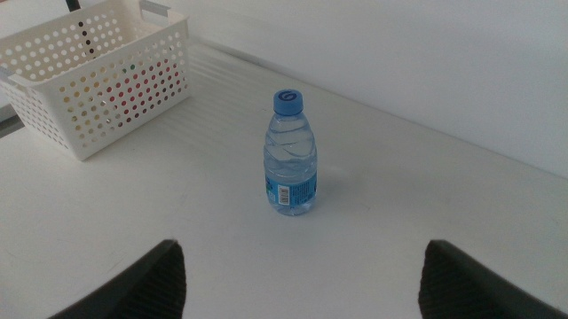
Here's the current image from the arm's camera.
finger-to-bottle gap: 33 cm.
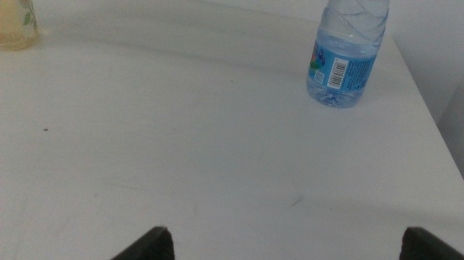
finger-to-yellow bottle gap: 41 cm.
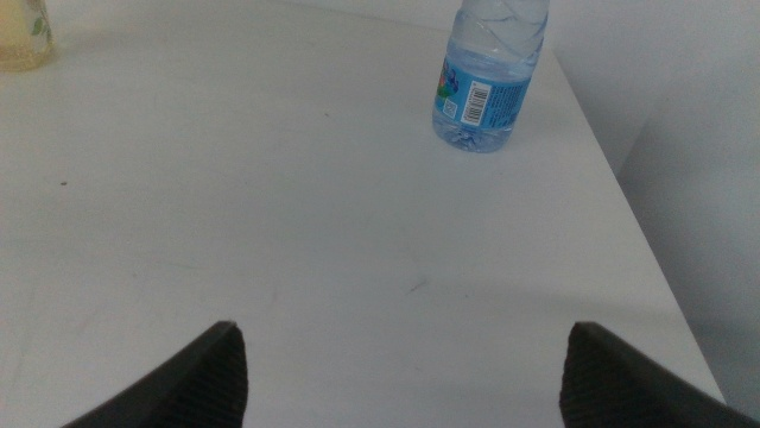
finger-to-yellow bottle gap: 41 cm.
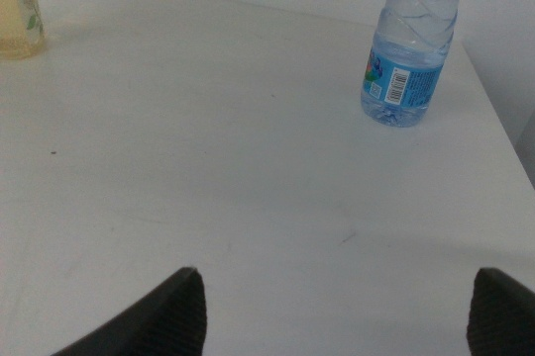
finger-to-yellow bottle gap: 41 cm.
